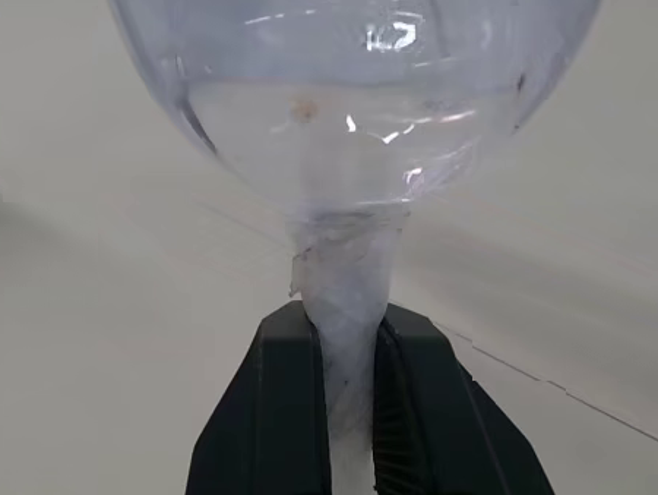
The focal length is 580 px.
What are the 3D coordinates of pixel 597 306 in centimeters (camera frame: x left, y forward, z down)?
(-9.5, 21.5, 2.1)

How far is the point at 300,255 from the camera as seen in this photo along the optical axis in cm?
8.1

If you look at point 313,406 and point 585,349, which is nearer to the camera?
point 313,406

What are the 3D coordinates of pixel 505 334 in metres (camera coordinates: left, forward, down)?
(-0.060, 0.206, 0.030)

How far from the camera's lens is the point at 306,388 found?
0.069 m

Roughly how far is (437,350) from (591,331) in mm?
151

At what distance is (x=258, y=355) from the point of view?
75 mm

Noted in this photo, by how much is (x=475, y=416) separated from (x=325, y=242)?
0.098ft

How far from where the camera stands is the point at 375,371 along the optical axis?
0.273ft

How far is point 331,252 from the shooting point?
0.082 meters

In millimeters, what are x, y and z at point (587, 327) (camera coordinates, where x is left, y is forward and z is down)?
(-89, 208, 28)

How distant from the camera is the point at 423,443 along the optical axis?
65 mm

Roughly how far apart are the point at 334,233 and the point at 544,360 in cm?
14.0

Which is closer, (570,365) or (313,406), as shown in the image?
(313,406)

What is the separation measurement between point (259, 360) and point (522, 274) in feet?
0.570

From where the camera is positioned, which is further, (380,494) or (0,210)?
(0,210)

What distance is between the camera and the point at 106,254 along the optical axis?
0.245 m

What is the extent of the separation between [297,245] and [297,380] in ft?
0.068

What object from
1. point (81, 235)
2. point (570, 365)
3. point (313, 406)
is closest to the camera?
point (313, 406)

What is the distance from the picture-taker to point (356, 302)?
0.083 meters

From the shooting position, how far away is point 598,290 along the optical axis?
0.726ft

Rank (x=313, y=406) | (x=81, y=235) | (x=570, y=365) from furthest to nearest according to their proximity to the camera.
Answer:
(x=81, y=235)
(x=570, y=365)
(x=313, y=406)
